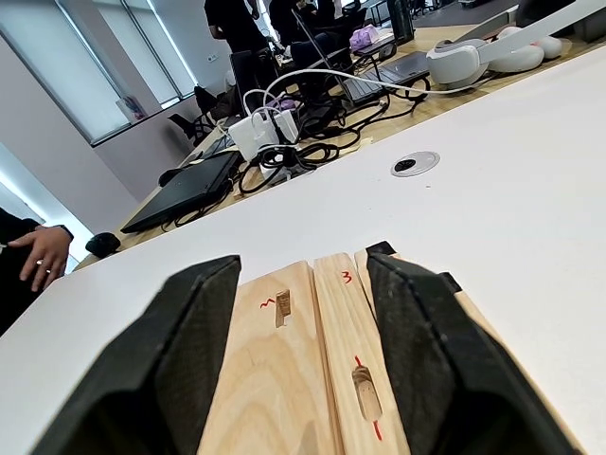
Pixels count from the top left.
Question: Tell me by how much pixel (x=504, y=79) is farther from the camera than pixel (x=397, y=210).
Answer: approximately 161 millimetres

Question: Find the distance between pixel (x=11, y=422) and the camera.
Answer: approximately 297 millimetres

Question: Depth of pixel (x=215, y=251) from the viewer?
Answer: approximately 408 millimetres

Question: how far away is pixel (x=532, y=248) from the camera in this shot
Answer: approximately 201 millimetres

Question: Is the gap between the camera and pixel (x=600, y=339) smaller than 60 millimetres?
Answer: no

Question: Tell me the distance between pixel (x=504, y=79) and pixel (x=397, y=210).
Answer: approximately 362 millimetres

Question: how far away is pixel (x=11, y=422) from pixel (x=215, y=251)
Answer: approximately 283 millimetres

